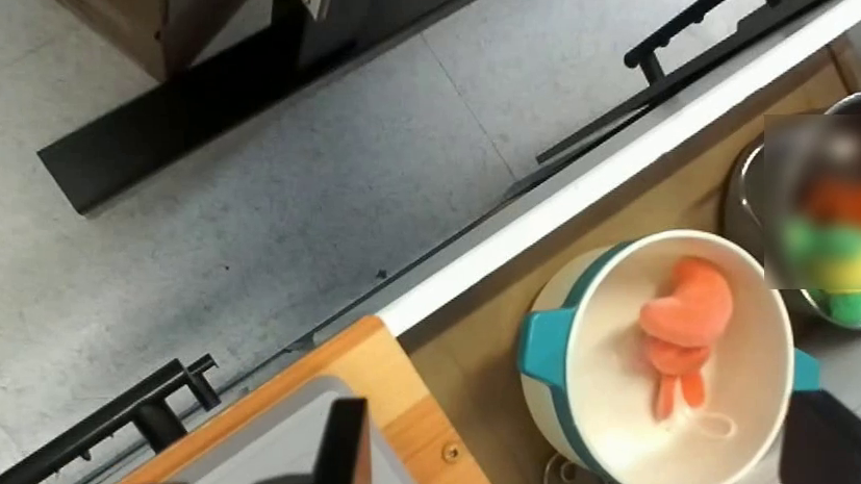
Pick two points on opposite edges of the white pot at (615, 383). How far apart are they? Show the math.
Physical span ≈ 13.8 cm
Edge pixels: (526, 402), (792, 339)
Span in the image = √((792 − 526)² + (402 − 339)²) = 273 px
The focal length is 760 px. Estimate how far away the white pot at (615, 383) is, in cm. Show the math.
Distance = focal length × physical span ÷ span in the image = 760 × 13.8 ÷ 273 = 38.4 cm
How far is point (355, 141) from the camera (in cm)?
85.2
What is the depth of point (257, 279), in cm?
82.0
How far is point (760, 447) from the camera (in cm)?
36.7
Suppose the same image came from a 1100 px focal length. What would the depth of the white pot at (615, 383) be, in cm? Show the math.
Distance = focal length × physical span ÷ span in the image = 1100 × 13.8 ÷ 273 = 55.6 cm
